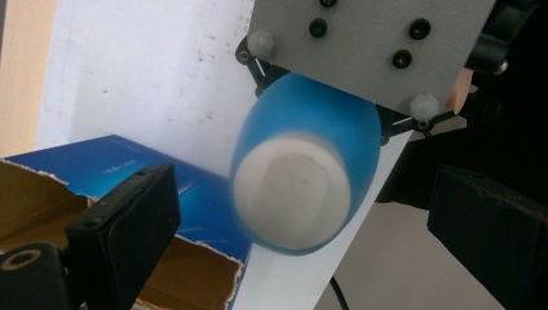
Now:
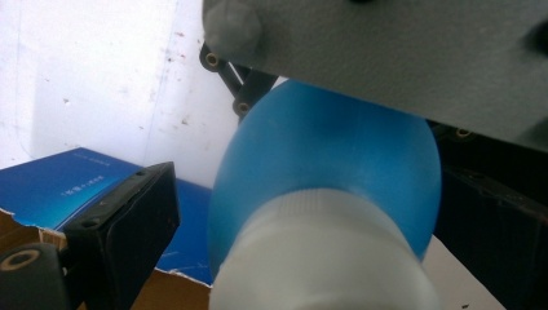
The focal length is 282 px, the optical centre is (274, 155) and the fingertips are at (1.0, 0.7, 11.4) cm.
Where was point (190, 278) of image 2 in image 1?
[214, 249]
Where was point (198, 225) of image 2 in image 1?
[219, 208]
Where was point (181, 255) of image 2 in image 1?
[204, 230]
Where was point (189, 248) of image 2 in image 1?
[211, 225]
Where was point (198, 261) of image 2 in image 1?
[219, 237]
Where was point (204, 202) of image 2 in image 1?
[224, 191]
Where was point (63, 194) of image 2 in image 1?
[104, 172]
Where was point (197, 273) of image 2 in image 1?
[219, 246]
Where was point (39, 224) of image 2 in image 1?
[88, 193]
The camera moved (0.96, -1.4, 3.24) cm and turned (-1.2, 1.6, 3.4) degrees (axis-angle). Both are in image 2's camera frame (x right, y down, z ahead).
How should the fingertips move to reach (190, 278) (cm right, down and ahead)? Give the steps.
Match in image 1: (214, 249)
Lens distortion: small
With the camera's turn undone = (214, 249) rotated by (1.2, -1.6, -3.4) degrees = (212, 247)
Shift in y = 247 - 278 = -31 px
Pixels from centre = 247 - 155 = 92 px
Depth = (focal length × move down - pixels from centre × move ahead) / shift = (282 × (-1.4) - 92 × 3.24) / (-31) = (-394.8 - 298.08) / (-31) = -692.88 / (-31) = 22.4 cm
Right of the camera = (x - centre x) × depth / focal length = (190 - 274) × 22.4 / 282 = -6.7 cm
Down from the camera = (y - centre y) × depth / focal length = (278 - 155) × 22.4 / 282 = 9.8 cm
Offset = (right, down, depth) - fingertips = (-6.7, 9.8, 22.4) - (1.0, 0.7, 11.4) = (-7.7, 9.1, 11.0) cm
Between the fingers? no
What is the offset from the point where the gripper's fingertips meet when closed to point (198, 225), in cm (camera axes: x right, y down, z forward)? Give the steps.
Match in image 1: (219, 208)
Lens distortion: small
With the camera's turn undone = (219, 208) rotated by (1.2, -1.6, -3.4) degrees = (214, 206)
Shift in y = 206 - 225 = -19 px
Pixels from centre = 206 - 155 = 51 px
Depth = (focal length × move down - pixels from centre × move ahead) / shift = (282 × (-1.4) - 51 × 3.24) / (-19) = (-394.8 - 165.24) / (-19) = -560.04 / (-19) = 29.5 cm
Right of the camera = (x - centre x) × depth / focal length = (198 - 274) × 29.5 / 282 = -8.0 cm
Down from the camera = (y - centre y) × depth / focal length = (225 - 155) × 29.5 / 282 = 7.3 cm
Offset = (right, down, depth) - fingertips = (-8.0, 7.3, 29.5) - (1.0, 0.7, 11.4) = (-9.0, 6.6, 18.1) cm
Between the fingers? no
